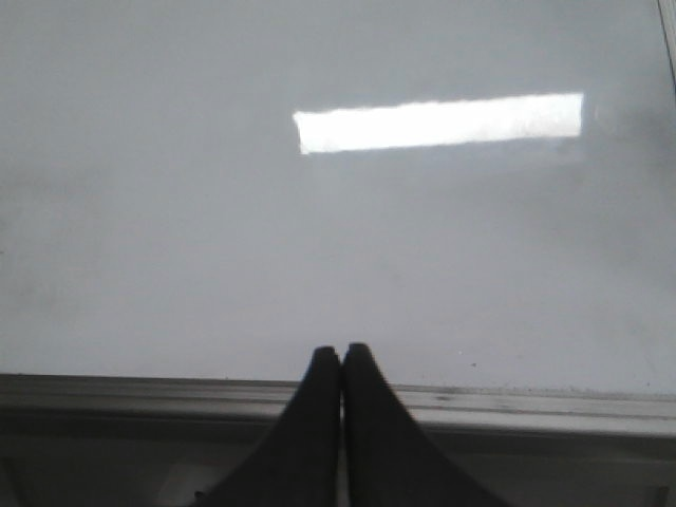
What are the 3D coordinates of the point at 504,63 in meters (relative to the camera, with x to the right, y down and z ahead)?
(0.093, -0.102, 0.297)

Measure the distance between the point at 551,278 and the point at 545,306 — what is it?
0.60 inches

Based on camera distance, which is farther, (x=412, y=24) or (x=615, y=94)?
(x=412, y=24)

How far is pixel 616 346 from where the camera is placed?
0.827 ft

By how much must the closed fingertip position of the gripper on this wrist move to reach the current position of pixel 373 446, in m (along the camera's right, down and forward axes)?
(0.004, -0.002, -0.042)

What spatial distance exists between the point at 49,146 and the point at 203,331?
0.513 feet

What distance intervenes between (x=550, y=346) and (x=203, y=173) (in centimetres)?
21.0

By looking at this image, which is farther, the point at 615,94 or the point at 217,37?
the point at 217,37

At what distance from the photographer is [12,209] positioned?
31.3 centimetres

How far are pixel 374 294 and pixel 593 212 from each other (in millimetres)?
121

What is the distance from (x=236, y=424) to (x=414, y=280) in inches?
4.59

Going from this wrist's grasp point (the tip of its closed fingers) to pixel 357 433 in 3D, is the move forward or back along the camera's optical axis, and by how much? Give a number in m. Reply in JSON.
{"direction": "back", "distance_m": 0.032}

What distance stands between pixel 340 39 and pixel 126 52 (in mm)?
137

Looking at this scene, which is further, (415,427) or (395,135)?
(395,135)

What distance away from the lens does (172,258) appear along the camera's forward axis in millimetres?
291

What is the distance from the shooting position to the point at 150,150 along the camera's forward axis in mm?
311

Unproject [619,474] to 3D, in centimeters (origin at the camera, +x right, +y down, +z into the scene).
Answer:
(13.3, 11.1, 25.0)

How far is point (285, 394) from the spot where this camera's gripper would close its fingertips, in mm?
154

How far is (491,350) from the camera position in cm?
25.8

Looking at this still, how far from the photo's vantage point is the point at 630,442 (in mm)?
239

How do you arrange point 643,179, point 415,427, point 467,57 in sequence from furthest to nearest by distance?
point 467,57, point 643,179, point 415,427

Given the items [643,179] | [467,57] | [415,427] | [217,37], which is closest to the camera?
[415,427]

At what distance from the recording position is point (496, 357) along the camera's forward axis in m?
0.257

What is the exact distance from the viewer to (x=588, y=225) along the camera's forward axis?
0.881 ft

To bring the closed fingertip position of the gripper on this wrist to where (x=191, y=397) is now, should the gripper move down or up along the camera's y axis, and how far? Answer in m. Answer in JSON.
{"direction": "down", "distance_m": 0.047}

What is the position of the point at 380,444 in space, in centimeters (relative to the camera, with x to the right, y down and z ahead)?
(0.6, 2.9, 7.6)

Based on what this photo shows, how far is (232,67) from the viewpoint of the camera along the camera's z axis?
1.046 ft
